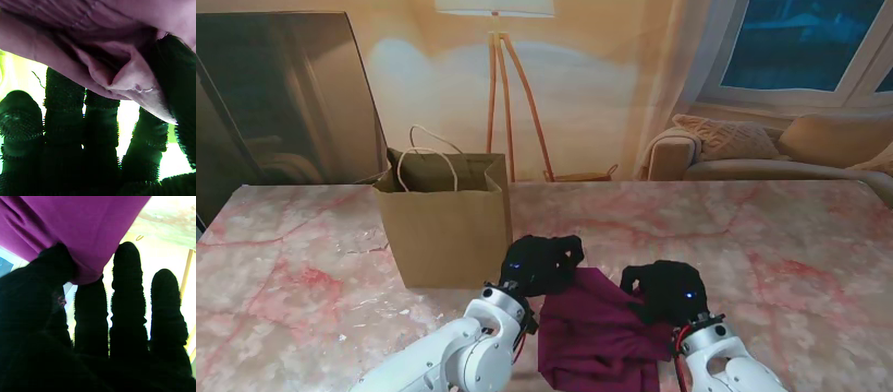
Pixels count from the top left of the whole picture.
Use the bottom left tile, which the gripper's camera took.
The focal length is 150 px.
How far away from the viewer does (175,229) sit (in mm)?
319

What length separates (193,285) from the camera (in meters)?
0.456

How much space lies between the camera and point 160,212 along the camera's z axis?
0.274 meters

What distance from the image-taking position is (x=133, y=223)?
389 millimetres

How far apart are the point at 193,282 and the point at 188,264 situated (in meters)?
0.054

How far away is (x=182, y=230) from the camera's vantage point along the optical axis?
30.6 cm

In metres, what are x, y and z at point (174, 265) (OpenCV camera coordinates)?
(0.238, -0.089, 0.477)

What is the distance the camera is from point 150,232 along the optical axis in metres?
0.405

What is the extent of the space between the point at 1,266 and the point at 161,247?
69.9 cm

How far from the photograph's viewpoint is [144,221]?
34.3cm

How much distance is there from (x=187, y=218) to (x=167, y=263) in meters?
0.246

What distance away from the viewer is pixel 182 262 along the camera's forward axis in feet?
1.523

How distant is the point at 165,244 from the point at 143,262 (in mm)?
86

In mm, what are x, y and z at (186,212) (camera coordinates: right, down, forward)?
(138, -128, 236)
